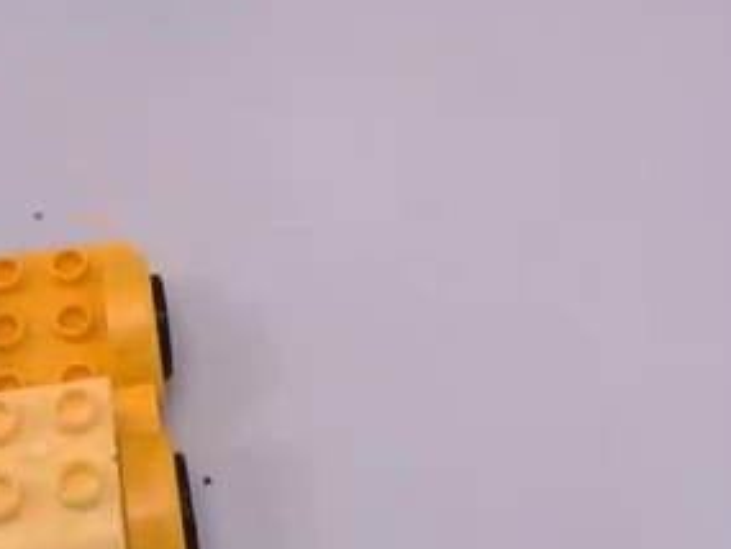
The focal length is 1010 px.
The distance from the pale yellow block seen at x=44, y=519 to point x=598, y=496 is 13.4 centimetres.
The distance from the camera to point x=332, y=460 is 25.6 centimetres.
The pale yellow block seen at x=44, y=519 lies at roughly 20.1 centimetres from the camera.
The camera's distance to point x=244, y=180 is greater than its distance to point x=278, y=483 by 4.8 centimetres.
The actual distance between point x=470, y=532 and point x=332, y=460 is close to 3.7 centimetres.
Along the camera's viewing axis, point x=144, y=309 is 23.6 centimetres out.
